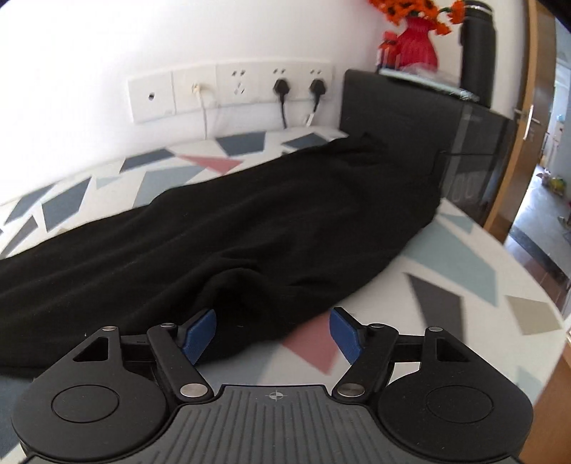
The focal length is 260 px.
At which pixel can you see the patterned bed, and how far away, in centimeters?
[481,272], 20.8 centimeters

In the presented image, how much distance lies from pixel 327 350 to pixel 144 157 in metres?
0.437

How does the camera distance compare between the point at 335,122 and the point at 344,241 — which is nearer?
the point at 344,241

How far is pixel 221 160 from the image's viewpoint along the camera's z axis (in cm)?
39.4

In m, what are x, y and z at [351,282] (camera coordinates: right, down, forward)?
(0.055, 0.024, 0.182)

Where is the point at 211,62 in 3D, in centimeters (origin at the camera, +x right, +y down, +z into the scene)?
(-11.1, -33.8, 39.4)

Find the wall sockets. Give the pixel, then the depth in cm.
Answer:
(232, 89), 43.8 cm

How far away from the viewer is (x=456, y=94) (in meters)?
0.270

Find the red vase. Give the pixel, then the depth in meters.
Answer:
[415,46], 0.363 meters

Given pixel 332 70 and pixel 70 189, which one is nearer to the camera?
pixel 70 189

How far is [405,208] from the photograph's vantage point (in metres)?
0.268

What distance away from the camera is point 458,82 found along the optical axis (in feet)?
1.205

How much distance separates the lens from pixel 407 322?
175 millimetres

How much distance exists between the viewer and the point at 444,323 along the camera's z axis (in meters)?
0.171

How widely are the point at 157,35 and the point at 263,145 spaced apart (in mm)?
293

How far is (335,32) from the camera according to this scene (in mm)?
420

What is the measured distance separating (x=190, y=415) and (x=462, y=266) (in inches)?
10.41

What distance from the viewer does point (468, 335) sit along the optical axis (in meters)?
0.160

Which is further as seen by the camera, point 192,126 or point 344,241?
point 192,126

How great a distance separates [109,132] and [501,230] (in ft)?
6.652
